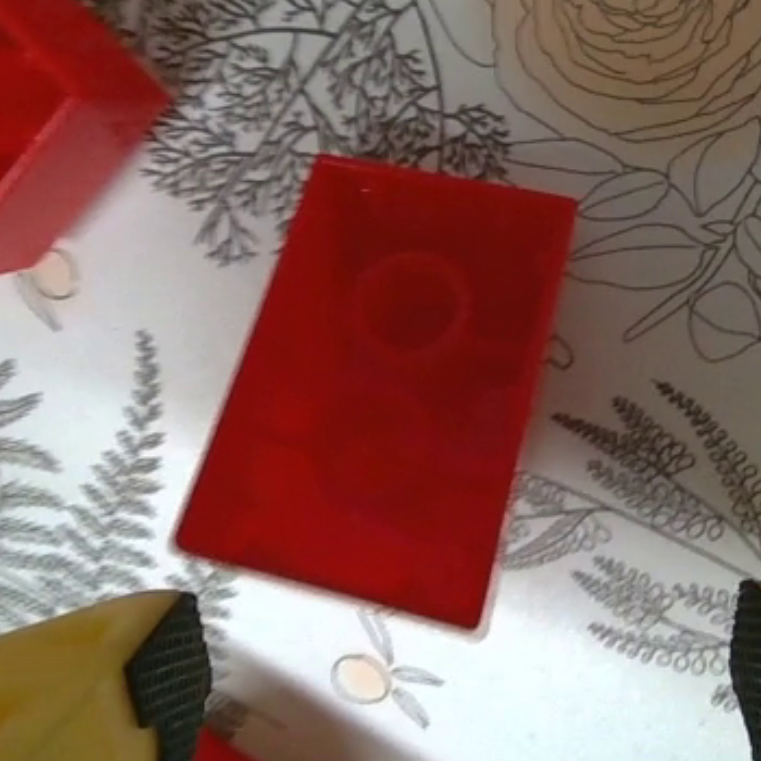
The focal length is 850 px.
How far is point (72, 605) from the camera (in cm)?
13.2
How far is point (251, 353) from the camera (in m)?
0.092
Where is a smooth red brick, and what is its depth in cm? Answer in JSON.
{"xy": [388, 379], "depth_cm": 9.0}
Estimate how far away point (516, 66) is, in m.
0.102
